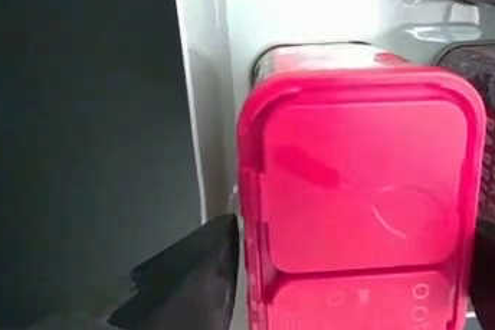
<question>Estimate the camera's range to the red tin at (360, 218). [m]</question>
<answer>About 0.088 metres.</answer>
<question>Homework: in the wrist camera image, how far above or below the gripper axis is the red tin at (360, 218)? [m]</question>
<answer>Up: 0.014 metres.</answer>
